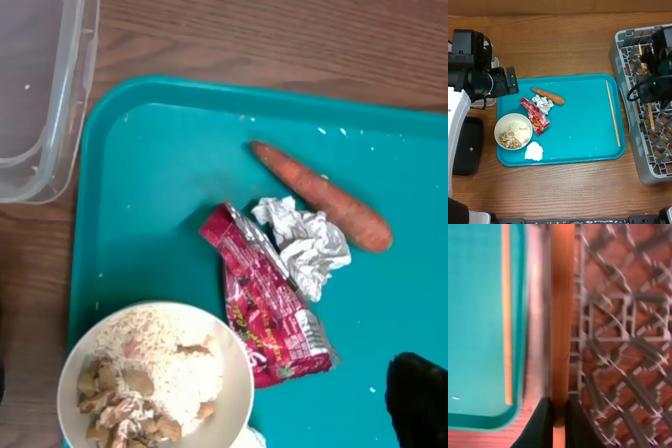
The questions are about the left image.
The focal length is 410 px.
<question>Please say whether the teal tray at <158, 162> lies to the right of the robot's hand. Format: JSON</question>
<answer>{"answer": false}</answer>
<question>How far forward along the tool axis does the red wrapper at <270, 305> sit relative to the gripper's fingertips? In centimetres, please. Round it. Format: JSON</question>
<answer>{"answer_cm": 15}</answer>
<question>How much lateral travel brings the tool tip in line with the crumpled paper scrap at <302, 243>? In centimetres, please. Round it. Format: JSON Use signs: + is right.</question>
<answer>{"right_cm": 7}</answer>
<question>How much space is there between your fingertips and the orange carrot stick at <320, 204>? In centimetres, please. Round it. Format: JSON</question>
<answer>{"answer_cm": 21}</answer>
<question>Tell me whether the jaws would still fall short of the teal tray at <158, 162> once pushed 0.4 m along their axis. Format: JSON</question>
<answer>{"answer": false}</answer>
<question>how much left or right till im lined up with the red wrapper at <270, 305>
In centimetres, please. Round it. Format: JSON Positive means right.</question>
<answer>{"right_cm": 5}</answer>
